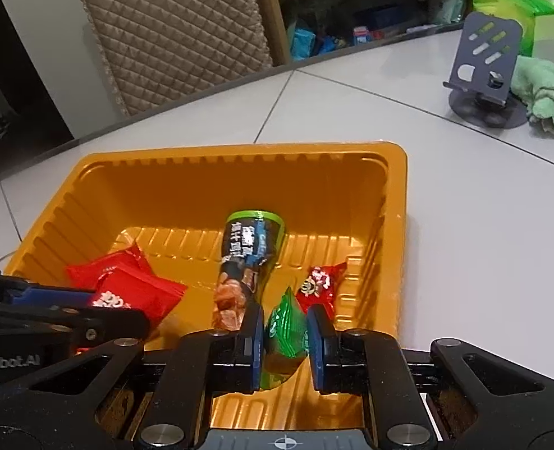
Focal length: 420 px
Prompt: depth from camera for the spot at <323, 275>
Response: Roughly 10.5 inches.

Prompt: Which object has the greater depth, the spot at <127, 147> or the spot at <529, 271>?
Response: The spot at <127, 147>.

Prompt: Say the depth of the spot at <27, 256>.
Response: Roughly 11.0 inches.

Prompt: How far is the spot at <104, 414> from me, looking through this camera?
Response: Roughly 2.6 inches.

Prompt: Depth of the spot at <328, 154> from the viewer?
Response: Roughly 10.7 inches.

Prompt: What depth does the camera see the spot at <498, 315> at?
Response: Roughly 9.3 inches.

